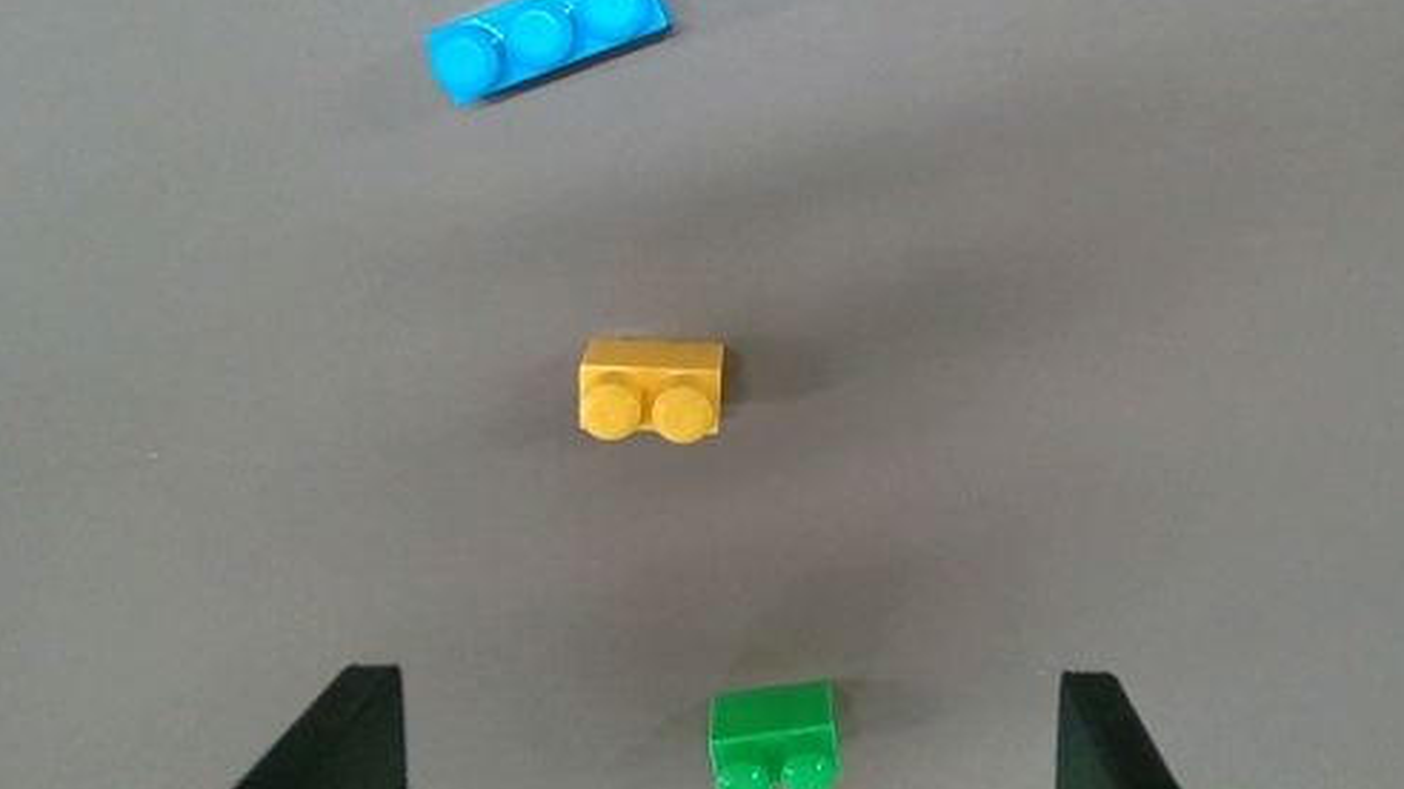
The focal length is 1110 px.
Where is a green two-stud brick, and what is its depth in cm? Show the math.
Location: (776, 744)
Edge pixels: (709, 753), (840, 738)
Size in pixels = √((840 − 709)² + (753 − 738)²) = 132 px
Physical size ≈ 6.4 cm
Depth = focal length × physical size ÷ size in pixels = 1110 × 6.4 ÷ 132 = 53.8 cm
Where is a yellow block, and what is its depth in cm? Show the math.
Location: (653, 390)
Edge pixels: (579, 390), (724, 390)
Size in pixels = 724 − 579 = 145 px
Physical size ≈ 6.3 cm
Depth = focal length × physical size ÷ size in pixels = 1110 × 6.3 ÷ 145 = 48.2 cm
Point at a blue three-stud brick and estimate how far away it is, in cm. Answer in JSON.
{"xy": [544, 30], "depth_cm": 43.7}
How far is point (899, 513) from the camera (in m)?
0.556
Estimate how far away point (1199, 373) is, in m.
0.545
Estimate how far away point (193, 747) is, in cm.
57.1
